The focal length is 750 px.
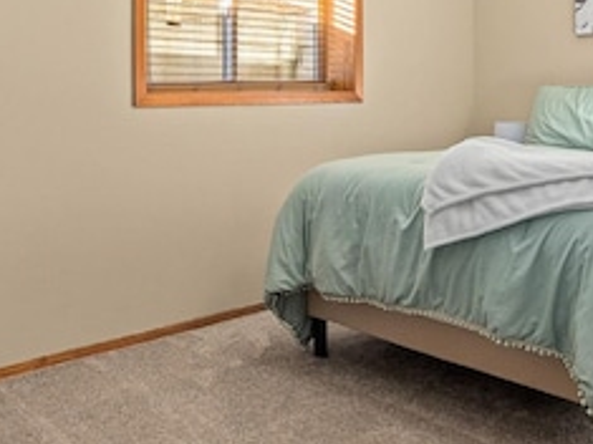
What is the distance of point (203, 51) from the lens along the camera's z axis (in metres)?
3.79

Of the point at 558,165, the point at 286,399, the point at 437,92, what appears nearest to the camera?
the point at 558,165

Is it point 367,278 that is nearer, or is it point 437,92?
point 367,278

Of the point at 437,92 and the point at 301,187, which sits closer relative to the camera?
the point at 301,187

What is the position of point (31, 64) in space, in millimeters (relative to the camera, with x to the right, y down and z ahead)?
(-1081, -659, 3096)

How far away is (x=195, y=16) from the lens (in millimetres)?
3743

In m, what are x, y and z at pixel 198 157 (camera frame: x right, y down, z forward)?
(-0.47, -0.33, 3.66)

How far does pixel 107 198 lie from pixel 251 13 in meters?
1.32

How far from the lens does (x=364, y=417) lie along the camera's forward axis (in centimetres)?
261

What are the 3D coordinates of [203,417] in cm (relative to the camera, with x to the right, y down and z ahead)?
(-31, 65, 266)

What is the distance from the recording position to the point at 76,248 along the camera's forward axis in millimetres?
3310

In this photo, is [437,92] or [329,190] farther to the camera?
[437,92]

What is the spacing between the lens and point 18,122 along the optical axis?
309 centimetres

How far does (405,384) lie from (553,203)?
1.01 metres

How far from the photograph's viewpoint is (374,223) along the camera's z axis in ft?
9.09

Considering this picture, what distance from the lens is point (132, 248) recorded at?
3.48 meters

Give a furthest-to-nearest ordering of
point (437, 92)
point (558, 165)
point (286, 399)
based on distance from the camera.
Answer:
point (437, 92) > point (286, 399) > point (558, 165)

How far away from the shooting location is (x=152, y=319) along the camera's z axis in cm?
358

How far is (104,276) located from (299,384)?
41.3 inches

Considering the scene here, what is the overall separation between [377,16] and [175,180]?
1628 mm

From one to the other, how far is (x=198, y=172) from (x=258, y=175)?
1.19 feet

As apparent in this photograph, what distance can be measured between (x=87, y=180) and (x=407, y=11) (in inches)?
89.0

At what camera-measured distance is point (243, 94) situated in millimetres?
3787
